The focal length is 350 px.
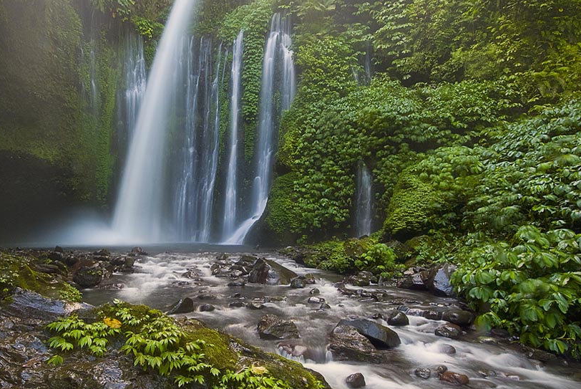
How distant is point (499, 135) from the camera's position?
9228mm

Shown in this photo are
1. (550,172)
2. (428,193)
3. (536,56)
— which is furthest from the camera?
(536,56)

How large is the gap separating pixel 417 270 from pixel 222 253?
5.84 metres

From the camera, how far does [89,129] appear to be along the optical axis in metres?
13.7

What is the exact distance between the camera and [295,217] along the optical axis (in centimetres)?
1178

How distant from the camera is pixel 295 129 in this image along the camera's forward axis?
13.2 m

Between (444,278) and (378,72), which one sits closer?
(444,278)

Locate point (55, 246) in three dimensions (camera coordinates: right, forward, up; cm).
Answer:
(-879, 1216, -191)

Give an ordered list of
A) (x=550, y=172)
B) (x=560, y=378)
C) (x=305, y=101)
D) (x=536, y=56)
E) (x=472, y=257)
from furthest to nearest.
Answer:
1. (x=305, y=101)
2. (x=536, y=56)
3. (x=550, y=172)
4. (x=472, y=257)
5. (x=560, y=378)

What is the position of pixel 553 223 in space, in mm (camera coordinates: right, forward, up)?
(3672, 5542, -417)

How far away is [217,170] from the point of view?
15.5 meters

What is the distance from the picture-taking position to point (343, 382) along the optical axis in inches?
143

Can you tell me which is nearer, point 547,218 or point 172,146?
point 547,218

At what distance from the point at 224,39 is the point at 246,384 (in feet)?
56.1

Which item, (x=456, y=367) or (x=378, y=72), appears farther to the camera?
(x=378, y=72)

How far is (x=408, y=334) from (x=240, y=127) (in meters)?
12.1

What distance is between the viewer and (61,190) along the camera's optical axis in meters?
13.0

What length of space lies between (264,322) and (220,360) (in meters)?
2.47

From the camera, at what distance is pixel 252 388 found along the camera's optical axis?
2.18m

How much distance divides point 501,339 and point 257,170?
1116 cm

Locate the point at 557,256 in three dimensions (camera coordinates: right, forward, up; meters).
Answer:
(3.09, 4.61, -0.73)

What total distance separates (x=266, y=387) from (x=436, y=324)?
377cm

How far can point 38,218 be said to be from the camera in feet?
42.9
